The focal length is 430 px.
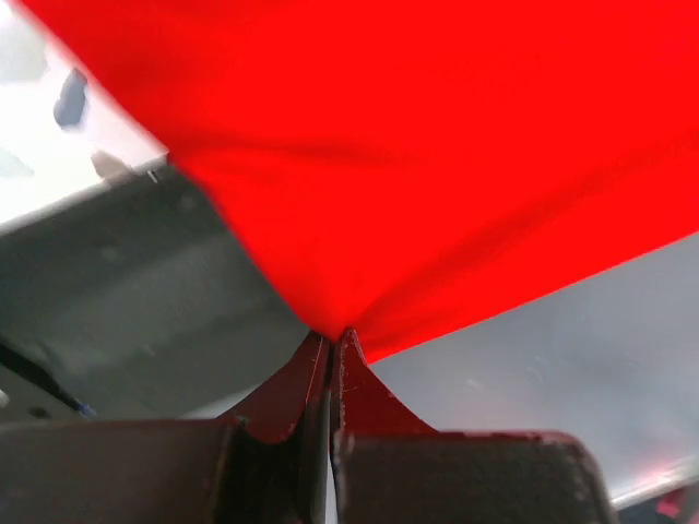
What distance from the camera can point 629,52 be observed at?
0.442 feet

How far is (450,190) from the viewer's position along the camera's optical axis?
0.148 metres

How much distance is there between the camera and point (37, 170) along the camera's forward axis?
0.123 meters

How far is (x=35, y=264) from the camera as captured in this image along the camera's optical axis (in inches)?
5.49

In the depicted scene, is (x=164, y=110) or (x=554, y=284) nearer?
(x=164, y=110)

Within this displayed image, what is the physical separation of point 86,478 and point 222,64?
108 mm

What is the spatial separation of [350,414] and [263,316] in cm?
10.7

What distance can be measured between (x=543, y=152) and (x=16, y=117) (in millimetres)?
160

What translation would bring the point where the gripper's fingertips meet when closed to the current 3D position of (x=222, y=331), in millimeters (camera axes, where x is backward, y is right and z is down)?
(-28, -48, 3)

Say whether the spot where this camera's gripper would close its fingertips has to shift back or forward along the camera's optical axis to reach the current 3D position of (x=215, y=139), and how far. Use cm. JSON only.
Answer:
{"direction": "back", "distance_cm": 2.5}

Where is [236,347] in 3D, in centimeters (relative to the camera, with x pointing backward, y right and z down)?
(-18.4, -5.2, 3.5)

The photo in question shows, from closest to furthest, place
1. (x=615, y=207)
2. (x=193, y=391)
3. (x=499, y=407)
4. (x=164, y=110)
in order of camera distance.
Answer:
(x=164, y=110) < (x=615, y=207) < (x=193, y=391) < (x=499, y=407)

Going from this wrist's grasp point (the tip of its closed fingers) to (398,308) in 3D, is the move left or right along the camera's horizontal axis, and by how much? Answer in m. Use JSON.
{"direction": "right", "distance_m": 0.024}

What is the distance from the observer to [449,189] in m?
0.148

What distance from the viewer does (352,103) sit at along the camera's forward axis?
0.125 metres

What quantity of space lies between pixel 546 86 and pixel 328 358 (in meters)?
0.109

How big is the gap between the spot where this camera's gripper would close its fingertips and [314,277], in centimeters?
2.2

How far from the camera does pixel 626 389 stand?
288 millimetres

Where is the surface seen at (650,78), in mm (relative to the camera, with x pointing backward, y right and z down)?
(-141, 98, -63)

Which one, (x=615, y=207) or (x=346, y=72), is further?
(x=615, y=207)

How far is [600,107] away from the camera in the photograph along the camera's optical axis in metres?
0.143

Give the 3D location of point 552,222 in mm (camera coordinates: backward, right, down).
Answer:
(-165, 76, -17)

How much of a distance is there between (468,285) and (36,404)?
18.1 cm

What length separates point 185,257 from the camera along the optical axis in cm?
15.0

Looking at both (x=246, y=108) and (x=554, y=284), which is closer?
(x=246, y=108)

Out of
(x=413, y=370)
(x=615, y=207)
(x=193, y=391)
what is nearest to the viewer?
(x=615, y=207)

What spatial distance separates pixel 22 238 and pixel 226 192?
0.066 meters
